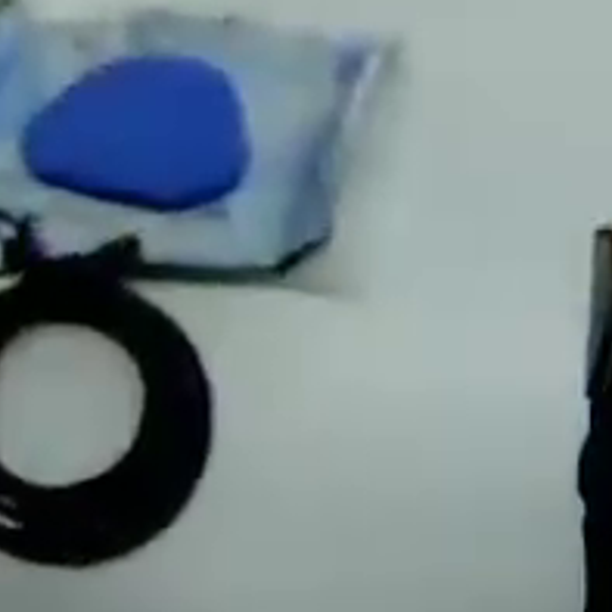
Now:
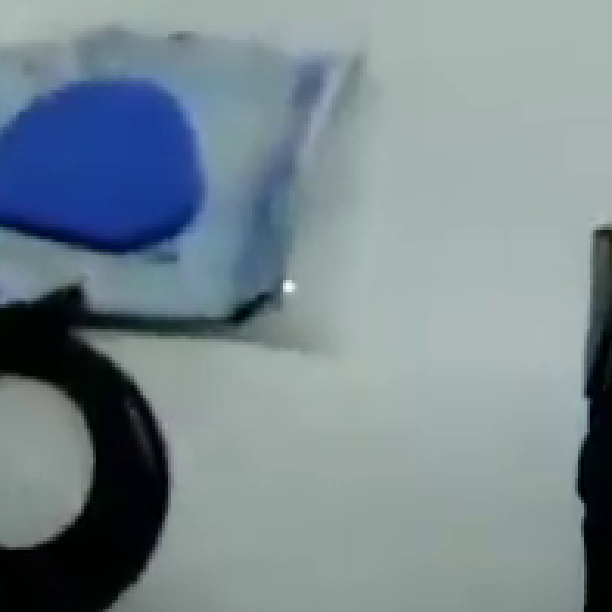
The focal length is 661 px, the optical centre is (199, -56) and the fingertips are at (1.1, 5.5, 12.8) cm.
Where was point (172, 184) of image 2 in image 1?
[220, 151]
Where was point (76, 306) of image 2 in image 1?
[130, 256]
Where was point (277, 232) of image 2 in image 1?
[325, 189]
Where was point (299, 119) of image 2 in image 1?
[344, 93]
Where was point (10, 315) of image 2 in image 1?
[62, 266]
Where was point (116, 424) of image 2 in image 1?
[165, 368]
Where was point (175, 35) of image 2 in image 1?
[223, 18]
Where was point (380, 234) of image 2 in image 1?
[413, 199]
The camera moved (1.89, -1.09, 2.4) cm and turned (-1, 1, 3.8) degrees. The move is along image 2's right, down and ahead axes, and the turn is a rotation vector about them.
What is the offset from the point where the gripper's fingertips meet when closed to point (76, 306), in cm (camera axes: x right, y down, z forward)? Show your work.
Same point in image 1: (130, 256)
Lens distortion: too large to triangulate
Depth by eye ≈ 18.7 cm
Right of the camera ≈ -4.0 cm
Down from the camera ≈ 11.6 cm
Offset = (right, down, depth) - fingertips = (-4.0, 11.6, 18.7) - (1.1, 5.5, 12.8) = (-5.1, 6.1, 5.9) cm
Between the fingers? no
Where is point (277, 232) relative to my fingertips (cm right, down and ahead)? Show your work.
Same point in image 1: (325, 189)
Lens distortion: too large to triangulate
Depth by eye ≈ 17.2 cm
Right of the camera ≈ 2.2 cm
Down from the camera ≈ 8.1 cm
Offset = (right, down, depth) - fingertips = (2.2, 8.1, 17.2) - (1.1, 5.5, 12.8) = (1.1, 2.6, 4.4) cm
Between the fingers? no
